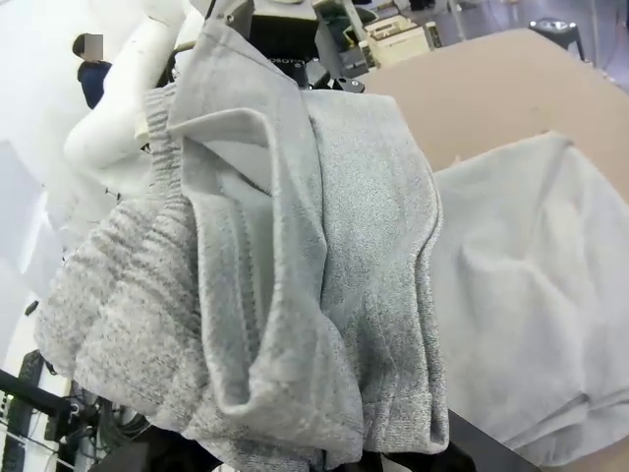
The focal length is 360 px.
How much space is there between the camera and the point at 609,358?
0.667 ft

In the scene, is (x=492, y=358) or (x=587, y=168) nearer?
(x=492, y=358)

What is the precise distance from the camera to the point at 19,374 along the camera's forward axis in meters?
0.74

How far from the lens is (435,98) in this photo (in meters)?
0.53

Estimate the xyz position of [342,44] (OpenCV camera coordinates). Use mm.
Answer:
(206, -1502, 2392)

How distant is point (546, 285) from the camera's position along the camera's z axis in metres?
0.27

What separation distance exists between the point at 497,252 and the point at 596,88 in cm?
35.6

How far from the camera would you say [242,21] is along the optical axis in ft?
0.72

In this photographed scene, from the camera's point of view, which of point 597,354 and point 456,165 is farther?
point 456,165

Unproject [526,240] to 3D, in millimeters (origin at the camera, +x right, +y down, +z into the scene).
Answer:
(206, -4, 307)

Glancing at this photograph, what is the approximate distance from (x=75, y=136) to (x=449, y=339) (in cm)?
66.3

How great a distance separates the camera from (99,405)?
575 mm

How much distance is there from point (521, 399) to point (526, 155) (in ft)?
0.94

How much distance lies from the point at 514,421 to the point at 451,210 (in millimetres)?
230

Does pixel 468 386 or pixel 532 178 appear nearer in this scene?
pixel 468 386

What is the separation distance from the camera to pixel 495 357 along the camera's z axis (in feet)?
0.84

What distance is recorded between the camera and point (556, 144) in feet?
1.17

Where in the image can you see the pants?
(324, 285)
